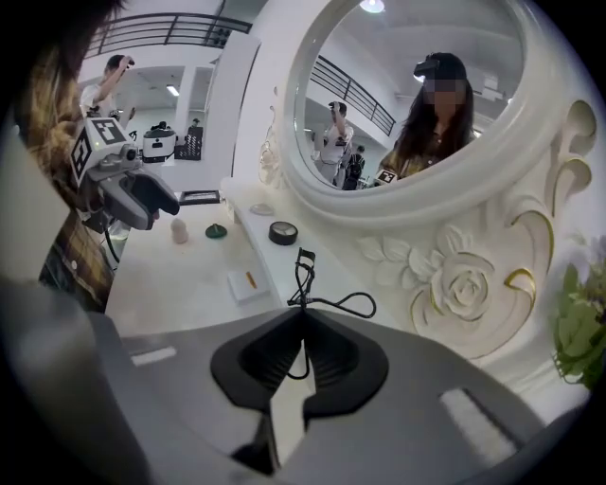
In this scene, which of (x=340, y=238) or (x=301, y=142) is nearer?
(x=340, y=238)

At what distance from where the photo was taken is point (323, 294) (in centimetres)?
17.4

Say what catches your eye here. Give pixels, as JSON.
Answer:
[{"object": "curler", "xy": [306, 280]}]

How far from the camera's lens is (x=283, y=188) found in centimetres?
35.5

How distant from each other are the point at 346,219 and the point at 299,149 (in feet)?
0.762

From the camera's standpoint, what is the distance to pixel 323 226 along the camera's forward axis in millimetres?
256

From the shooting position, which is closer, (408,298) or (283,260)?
(408,298)

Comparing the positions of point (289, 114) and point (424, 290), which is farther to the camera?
point (289, 114)

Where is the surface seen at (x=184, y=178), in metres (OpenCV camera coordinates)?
(-1.140, -0.561, 1.009)

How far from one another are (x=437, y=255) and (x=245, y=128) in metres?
1.328

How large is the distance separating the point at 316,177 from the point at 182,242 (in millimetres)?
343

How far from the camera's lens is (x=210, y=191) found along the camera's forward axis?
513 mm

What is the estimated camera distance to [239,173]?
111.1cm

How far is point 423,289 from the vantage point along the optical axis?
0.409ft

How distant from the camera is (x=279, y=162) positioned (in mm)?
357

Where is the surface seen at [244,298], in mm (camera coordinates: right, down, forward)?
(-105, 99, 215)

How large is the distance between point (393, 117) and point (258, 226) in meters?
6.227

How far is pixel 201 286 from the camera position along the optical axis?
214 mm
